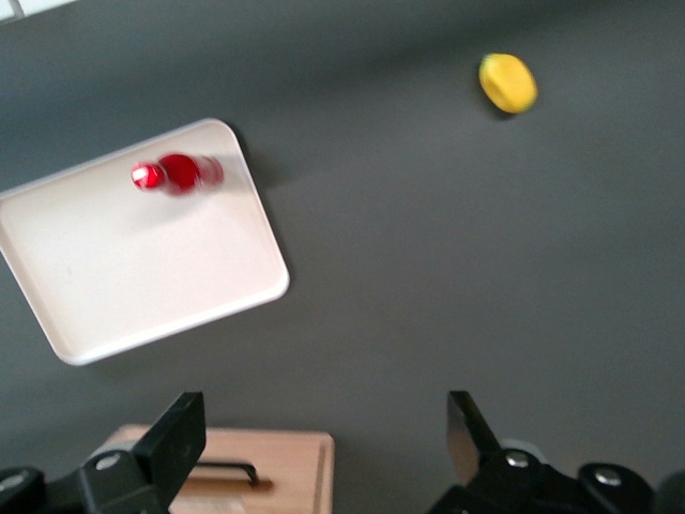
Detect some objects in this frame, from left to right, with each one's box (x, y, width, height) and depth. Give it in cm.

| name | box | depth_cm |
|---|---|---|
| white tray | [0, 120, 289, 245] | 59.5 |
| red bottle | [131, 153, 93, 42] | 42.9 |
| yellow lemon | [480, 54, 57, 60] | 53.1 |

